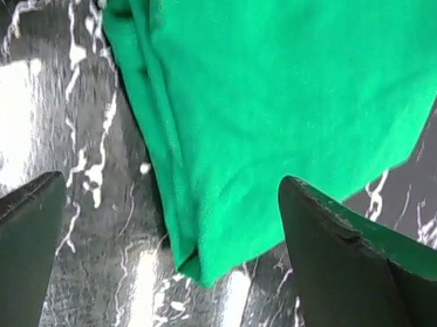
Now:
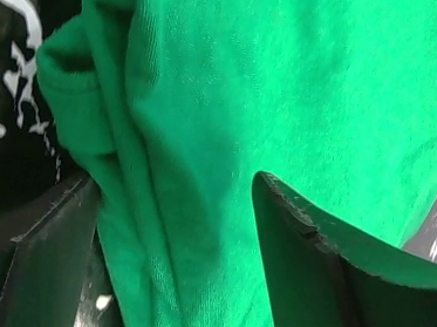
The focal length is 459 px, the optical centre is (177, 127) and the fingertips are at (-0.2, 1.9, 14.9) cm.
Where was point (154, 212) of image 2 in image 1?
[166, 104]
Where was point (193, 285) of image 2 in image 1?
[192, 148]
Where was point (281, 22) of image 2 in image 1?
out of view
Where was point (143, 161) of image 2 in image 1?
[159, 74]
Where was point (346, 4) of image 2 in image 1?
out of view
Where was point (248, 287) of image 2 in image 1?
[236, 161]
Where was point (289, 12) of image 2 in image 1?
out of view
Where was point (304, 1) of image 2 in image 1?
out of view
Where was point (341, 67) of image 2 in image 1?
[313, 17]
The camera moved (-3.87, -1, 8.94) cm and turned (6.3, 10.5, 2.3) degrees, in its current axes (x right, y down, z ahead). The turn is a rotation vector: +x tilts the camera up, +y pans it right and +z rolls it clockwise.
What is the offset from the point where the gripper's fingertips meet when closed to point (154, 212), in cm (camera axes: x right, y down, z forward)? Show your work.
Same point in image 1: (166, 104)
Lens distortion: small
Without the rotation = (166, 104) rotated by (-6.3, -10.5, -2.3) degrees = (80, 157)
Parallax in x = 80 − 154 = -74 px
Pixels from centre = 80 − 177 = -97 px
Depth = (focal length × move right − pixels from centre × move ahead) ÷ parallax = (459 × (-3.87) − (-97) × 8.94) ÷ (-74) = (-1776.33 − (-867.18)) ÷ (-74) = -909.15 ÷ (-74) = 12.3 cm
Right of the camera = (x − centre x) × depth ÷ focal length = (154 − 177) × 12.3 ÷ 459 = -0.6 cm
Down from the camera = (y − centre y) × depth ÷ focal length = (212 − 127) × 12.3 ÷ 459 = 2.3 cm
Offset = (right, down, depth) − fingertips = (-0.6, 2.3, 12.3) − (-0.2, 1.9, 14.9) = (-0.4, 0.4, -2.6) cm
Is that point where the fingertips would close? maybe
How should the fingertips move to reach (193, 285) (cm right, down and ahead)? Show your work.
Same point in image 1: (192, 148)
Lens distortion: small
Without the rotation = (192, 148) rotated by (-6.3, -10.5, -2.3) degrees = (109, 201)
Parallax in x = 109 − 193 = -84 px
Pixels from centre = 109 − 177 = -68 px
Depth = (focal length × move right − pixels from centre × move ahead) ÷ parallax = (459 × (-3.87) − (-68) × 8.94) ÷ (-84) = (-1776.33 − (-607.92)) ÷ (-84) = -1168.41 ÷ (-84) = 13.9 cm
Right of the camera = (x − centre x) × depth ÷ focal length = (193 − 177) × 13.9 ÷ 459 = 0.5 cm
Down from the camera = (y − centre y) × depth ÷ focal length = (285 − 127) × 13.9 ÷ 459 = 4.8 cm
Offset = (right, down, depth) − fingertips = (0.5, 4.8, 13.9) − (-0.2, 1.9, 14.9) = (0.7, 2.9, -1.0) cm
Is that point where the fingertips would close? maybe
